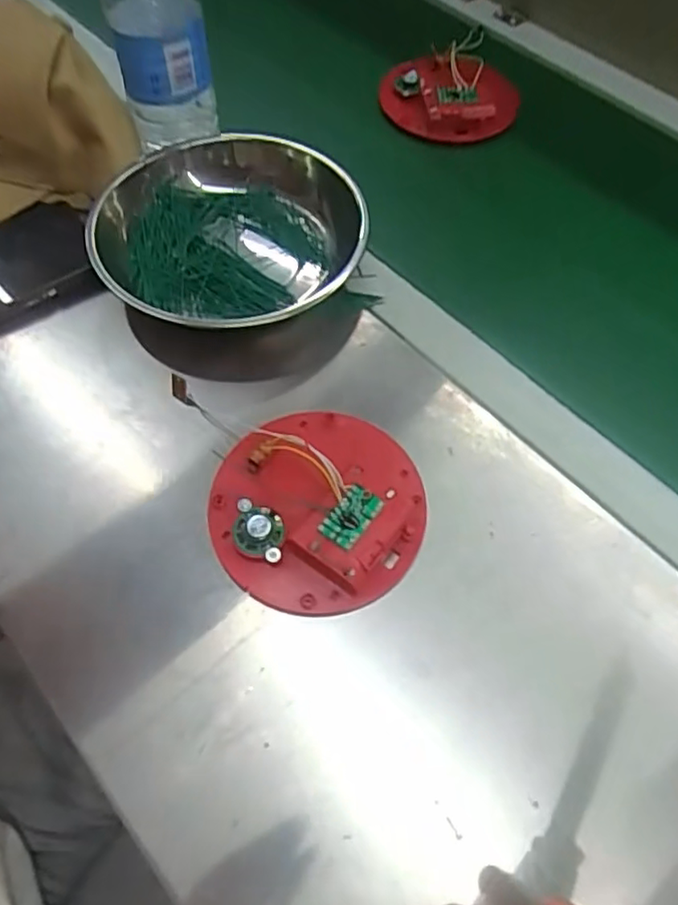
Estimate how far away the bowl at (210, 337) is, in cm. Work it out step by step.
Edge pixels: (85, 249), (366, 249)
Physical size ≈ 20.9 cm
Size in pixels = 366 - 85 = 281 px
Focal length ≈ 630 px
Depth = focal length × physical size / size in pixels = 630 × 20.9 / 281 = 46.9 cm
